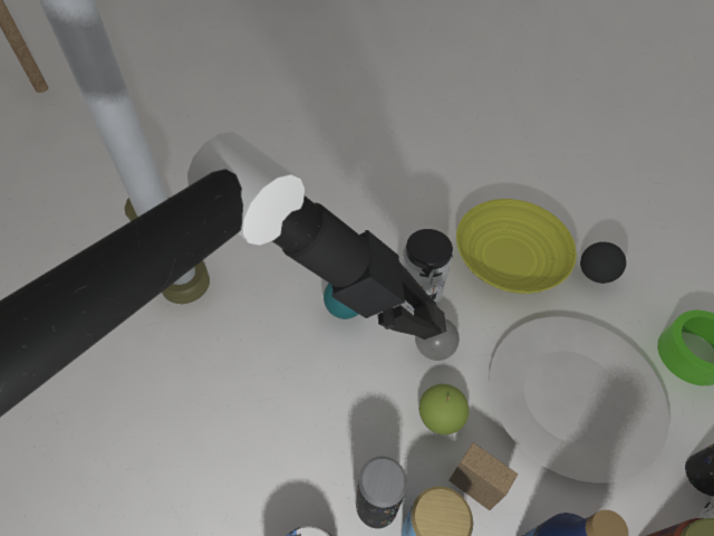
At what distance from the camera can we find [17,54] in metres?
1.077

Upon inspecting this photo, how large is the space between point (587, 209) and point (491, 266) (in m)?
0.232

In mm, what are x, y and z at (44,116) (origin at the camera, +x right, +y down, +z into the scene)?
(-650, -314, 1109)

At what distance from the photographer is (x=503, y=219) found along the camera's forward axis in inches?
37.55

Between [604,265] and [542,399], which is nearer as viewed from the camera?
[542,399]

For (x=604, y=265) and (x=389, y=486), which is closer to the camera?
(x=389, y=486)

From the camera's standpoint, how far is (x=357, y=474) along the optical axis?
2.357 feet

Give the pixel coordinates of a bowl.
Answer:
[515, 246]

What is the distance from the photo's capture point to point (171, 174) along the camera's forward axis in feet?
3.352

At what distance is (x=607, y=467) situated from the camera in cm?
72.0

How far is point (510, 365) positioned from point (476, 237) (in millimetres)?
239

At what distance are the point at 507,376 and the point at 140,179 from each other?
564 mm

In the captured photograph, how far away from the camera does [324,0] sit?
137.8 centimetres

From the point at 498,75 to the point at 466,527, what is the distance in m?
0.966

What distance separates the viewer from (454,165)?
1.049 metres

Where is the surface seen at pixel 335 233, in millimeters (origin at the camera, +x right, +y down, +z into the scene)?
(-20, -31, 491)

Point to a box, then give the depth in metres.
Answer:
(483, 477), 0.635 metres

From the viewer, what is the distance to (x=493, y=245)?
937 mm

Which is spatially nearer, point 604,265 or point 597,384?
point 597,384
